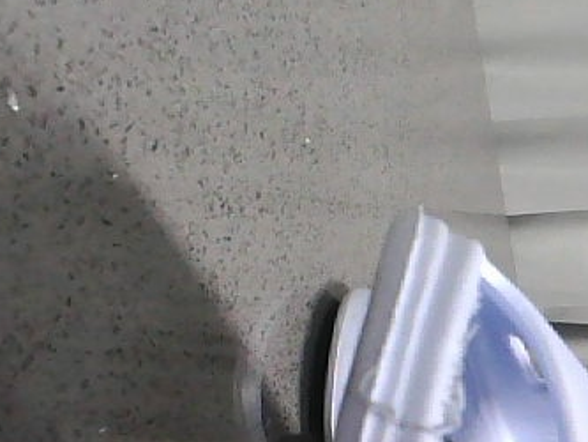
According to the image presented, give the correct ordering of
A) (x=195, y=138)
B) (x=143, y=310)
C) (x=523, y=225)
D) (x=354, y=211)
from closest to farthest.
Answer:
(x=143, y=310) < (x=195, y=138) < (x=354, y=211) < (x=523, y=225)

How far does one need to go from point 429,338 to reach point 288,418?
238 millimetres

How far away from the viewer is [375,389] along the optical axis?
0.317ft

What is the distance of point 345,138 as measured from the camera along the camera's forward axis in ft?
1.27

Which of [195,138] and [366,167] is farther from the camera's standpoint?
[366,167]

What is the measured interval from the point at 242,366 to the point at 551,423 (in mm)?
148

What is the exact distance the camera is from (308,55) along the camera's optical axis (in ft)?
1.13

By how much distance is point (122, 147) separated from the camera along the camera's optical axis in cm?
22.8

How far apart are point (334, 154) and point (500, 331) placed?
223 mm

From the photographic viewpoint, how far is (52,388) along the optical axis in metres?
0.20

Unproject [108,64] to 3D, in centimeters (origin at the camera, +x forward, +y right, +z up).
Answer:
(22.3, -4.5, 3.9)

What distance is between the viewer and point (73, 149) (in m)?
0.21

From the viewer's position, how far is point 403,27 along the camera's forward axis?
473 mm

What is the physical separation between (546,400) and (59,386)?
0.11m

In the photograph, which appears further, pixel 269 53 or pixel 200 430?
pixel 269 53

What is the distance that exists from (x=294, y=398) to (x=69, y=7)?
0.18 meters

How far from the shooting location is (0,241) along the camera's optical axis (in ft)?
0.61

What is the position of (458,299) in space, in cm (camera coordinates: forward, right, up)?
(10.7, 2.0, -1.0)

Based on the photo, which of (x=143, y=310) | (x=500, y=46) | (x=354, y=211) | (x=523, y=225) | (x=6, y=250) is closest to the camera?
(x=6, y=250)

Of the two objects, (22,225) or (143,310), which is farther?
(143,310)

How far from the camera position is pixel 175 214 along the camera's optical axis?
0.828 ft

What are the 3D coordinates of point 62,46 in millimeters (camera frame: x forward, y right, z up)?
(206, -52, 39)

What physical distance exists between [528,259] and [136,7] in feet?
2.38
